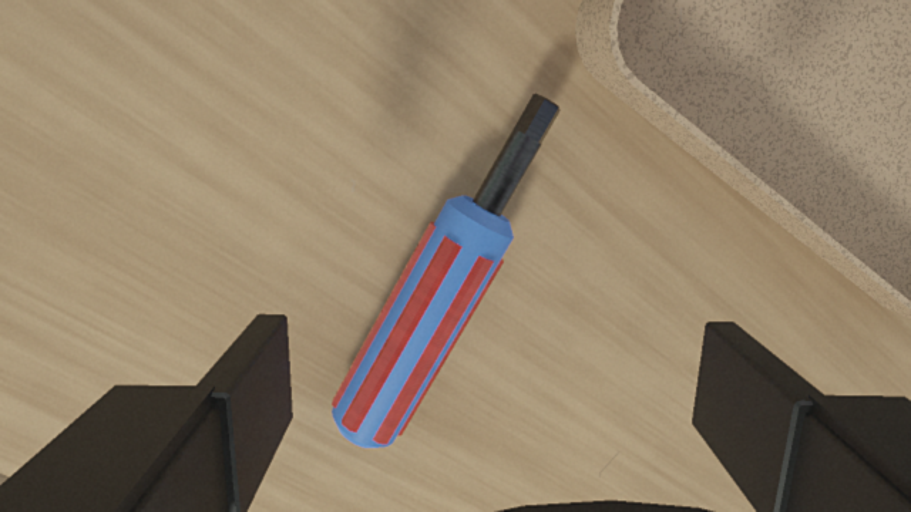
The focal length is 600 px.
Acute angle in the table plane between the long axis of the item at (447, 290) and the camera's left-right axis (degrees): 61°
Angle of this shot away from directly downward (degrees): 22°
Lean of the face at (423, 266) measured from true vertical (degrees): 22°
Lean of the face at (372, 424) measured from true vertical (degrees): 83°
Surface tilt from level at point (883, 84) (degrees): 0°
